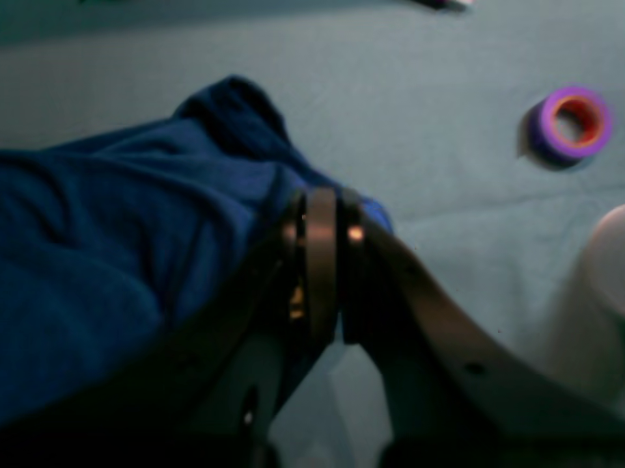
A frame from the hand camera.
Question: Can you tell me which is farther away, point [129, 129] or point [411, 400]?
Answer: Point [129, 129]

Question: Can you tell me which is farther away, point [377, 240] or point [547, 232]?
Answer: Point [547, 232]

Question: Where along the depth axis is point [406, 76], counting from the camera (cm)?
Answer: 25.6 cm

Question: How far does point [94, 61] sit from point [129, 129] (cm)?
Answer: 5.8 cm

